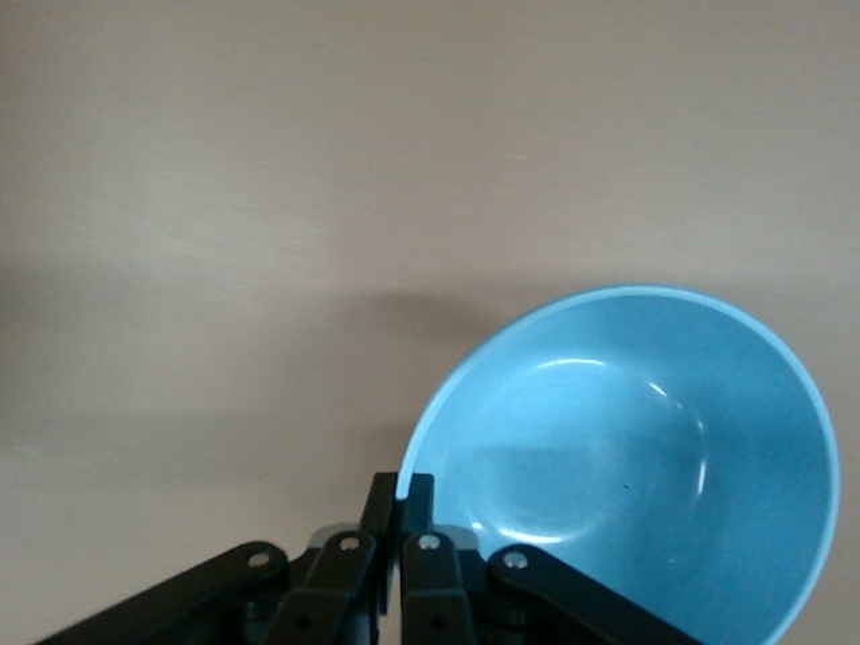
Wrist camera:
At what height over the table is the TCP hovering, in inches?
The tips are 3.7 in up.
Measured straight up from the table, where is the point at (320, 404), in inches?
It's 0.0 in up.
